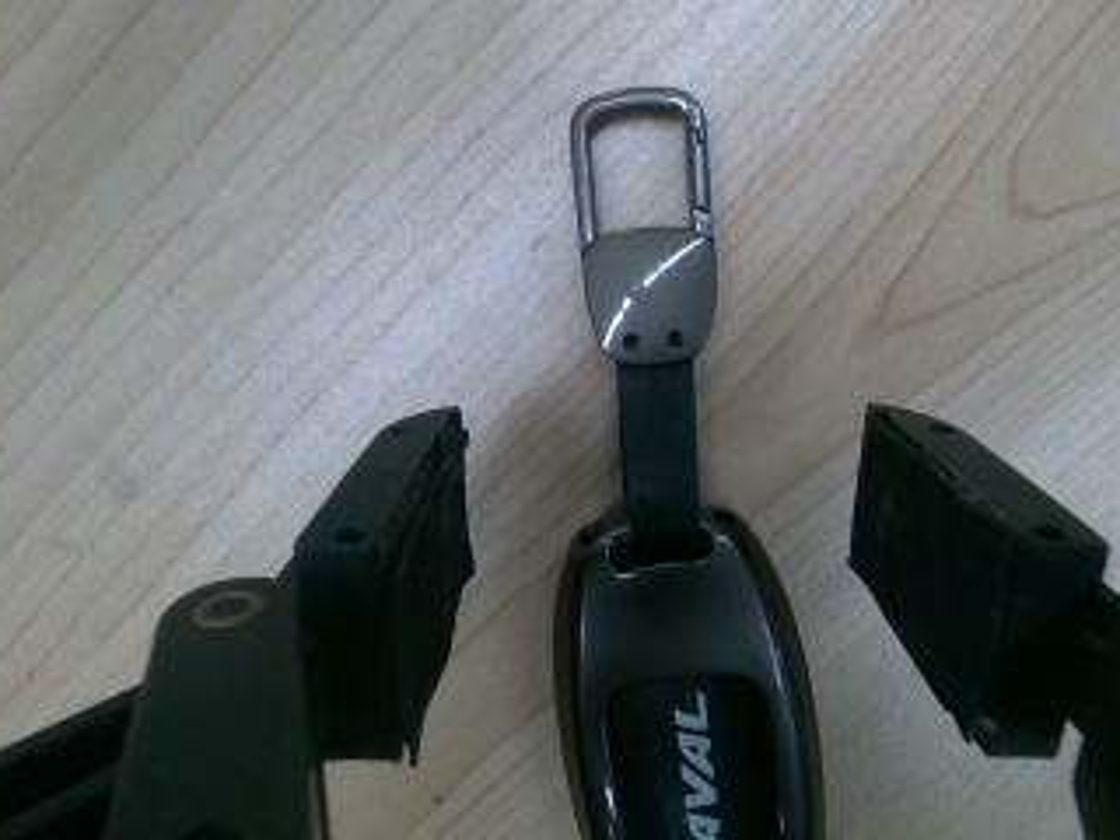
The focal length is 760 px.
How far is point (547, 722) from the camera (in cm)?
13.9
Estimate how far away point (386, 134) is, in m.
0.125
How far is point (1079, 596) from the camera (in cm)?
6.9
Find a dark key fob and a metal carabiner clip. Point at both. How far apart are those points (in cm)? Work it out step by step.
Dark key fob: at (680, 663), depth ≈ 11.5 cm
Metal carabiner clip: at (649, 264), depth ≈ 11.7 cm
Difference in the image plane ≈ 6.1 cm
Depth difference = 11.7 - 11.5 = 0.2 cm
Total distance = √(difference in the image plane² + depth difference²) = √(6.1² + 0.2²) = 6.1 cm
